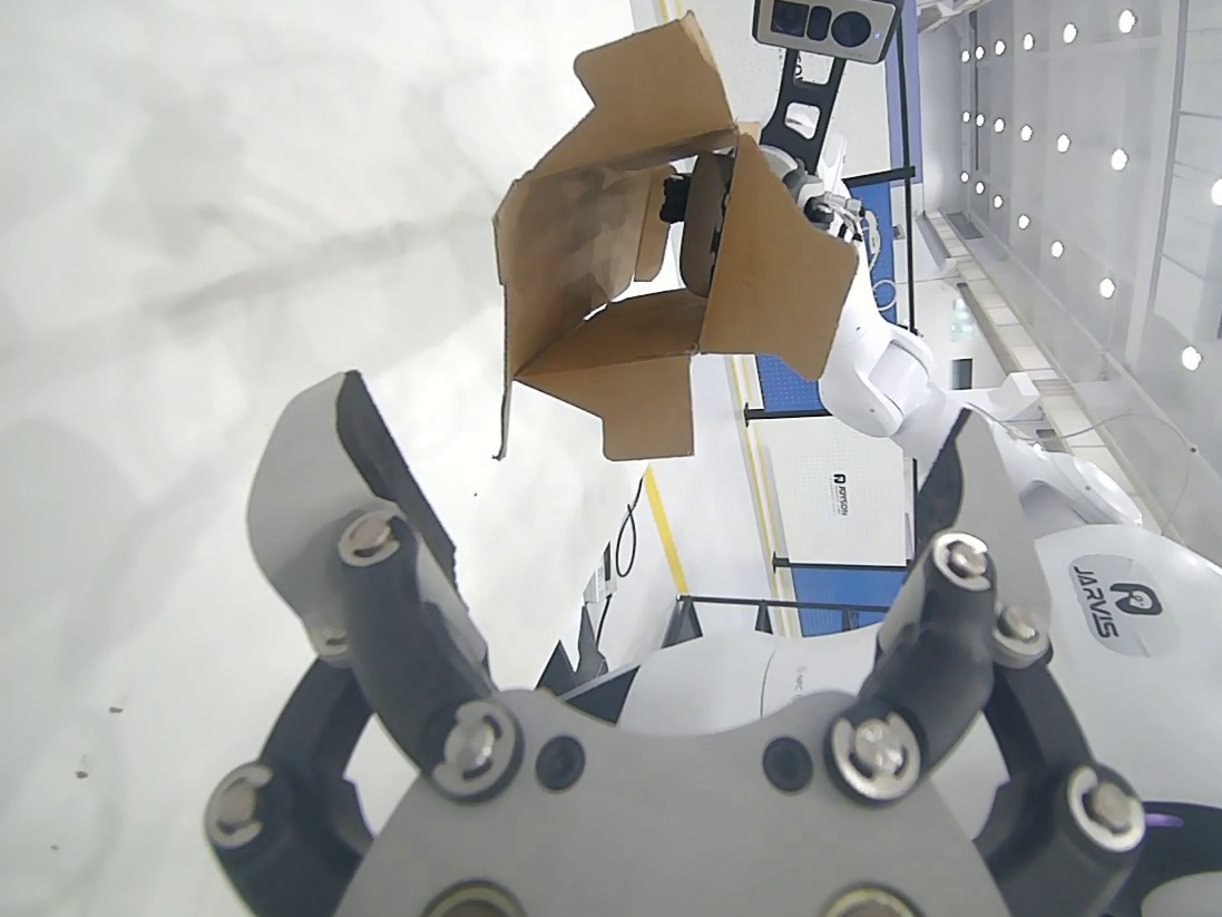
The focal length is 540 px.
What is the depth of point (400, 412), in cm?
32.1
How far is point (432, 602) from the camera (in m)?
0.076
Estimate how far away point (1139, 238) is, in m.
4.206
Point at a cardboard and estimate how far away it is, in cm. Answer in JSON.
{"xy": [582, 230], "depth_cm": 22.8}
